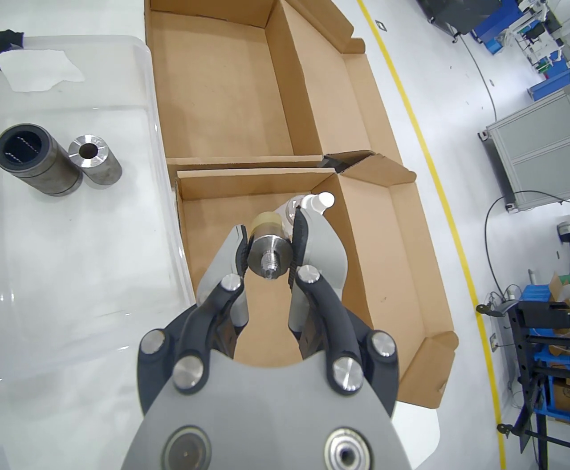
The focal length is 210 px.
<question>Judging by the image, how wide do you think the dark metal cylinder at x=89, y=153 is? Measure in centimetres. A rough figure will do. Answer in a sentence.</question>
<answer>The true width of the dark metal cylinder at x=89, y=153 is 4 cm.</answer>
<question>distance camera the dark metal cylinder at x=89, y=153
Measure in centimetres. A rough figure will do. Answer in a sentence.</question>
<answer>Seen from the camera, the dark metal cylinder at x=89, y=153 lies at a depth of 22 cm.</answer>
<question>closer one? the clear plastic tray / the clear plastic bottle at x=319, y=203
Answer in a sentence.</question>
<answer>Comparing how far the clear plastic tray and the clear plastic bottle at x=319, y=203 are from the camera, the nearer is the clear plastic bottle.</answer>
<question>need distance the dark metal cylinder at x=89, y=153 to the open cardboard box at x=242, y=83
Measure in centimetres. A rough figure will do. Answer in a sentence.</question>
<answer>Measured point to point, the dark metal cylinder at x=89, y=153 and the open cardboard box at x=242, y=83 are 26 cm apart.</answer>
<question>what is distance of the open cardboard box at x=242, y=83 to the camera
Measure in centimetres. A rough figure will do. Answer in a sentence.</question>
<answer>In camera coordinates, the open cardboard box at x=242, y=83 has a depth of 36 cm.</answer>
